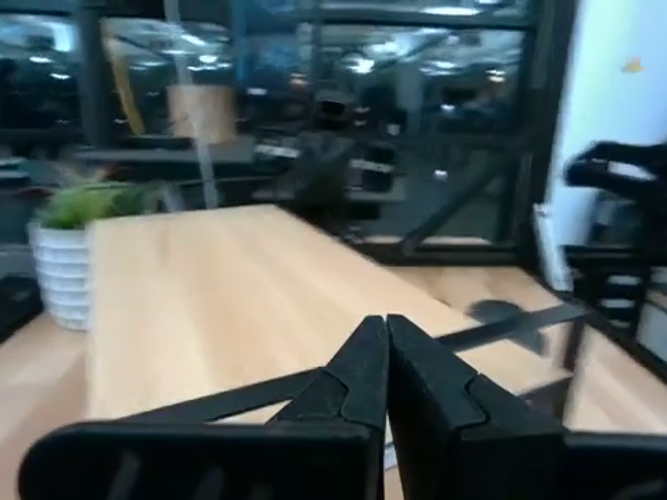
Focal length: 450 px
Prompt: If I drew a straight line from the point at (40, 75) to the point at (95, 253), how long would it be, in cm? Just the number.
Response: 196.6

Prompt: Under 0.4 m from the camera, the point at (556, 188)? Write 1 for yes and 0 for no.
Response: 0

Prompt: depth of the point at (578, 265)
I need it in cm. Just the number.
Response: 82.0

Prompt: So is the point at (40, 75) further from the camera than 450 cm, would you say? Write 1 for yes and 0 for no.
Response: 0

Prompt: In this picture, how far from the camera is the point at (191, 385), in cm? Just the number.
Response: 19.6

